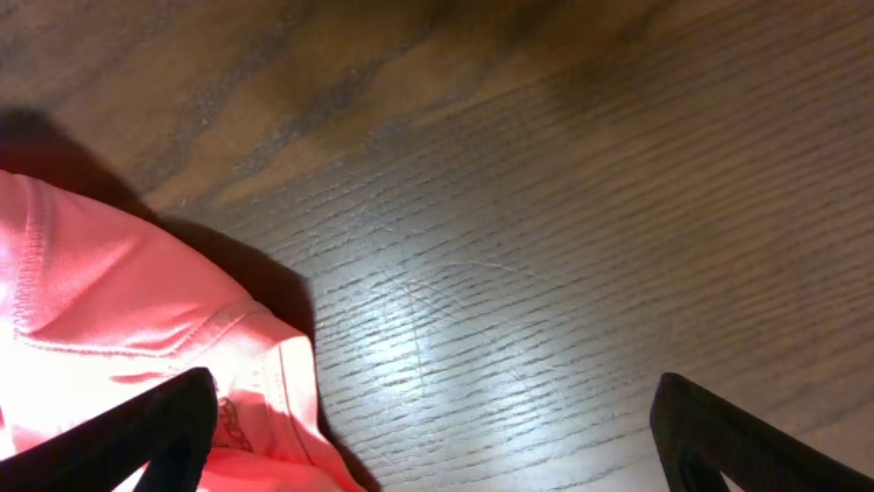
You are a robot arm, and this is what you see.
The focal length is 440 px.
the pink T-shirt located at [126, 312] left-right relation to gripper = left
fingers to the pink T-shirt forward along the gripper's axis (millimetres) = 43
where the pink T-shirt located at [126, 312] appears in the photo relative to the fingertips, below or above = above
